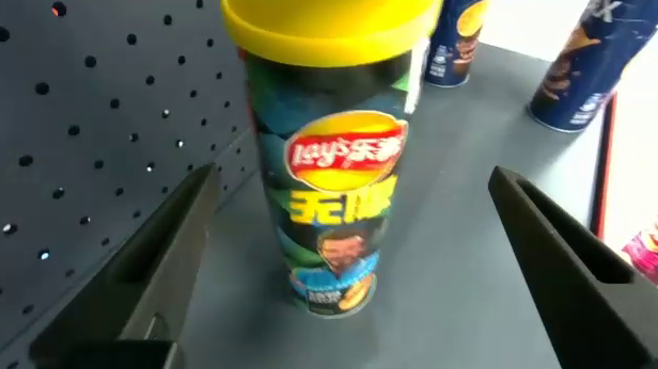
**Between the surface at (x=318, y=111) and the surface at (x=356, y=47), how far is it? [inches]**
0.9 in

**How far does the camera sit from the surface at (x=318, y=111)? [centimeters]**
11.2 cm

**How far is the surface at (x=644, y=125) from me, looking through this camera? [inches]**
15.2 in

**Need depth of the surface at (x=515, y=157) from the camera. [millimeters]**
343 mm

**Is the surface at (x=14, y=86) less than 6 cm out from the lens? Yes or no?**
no

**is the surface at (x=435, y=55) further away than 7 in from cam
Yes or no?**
yes

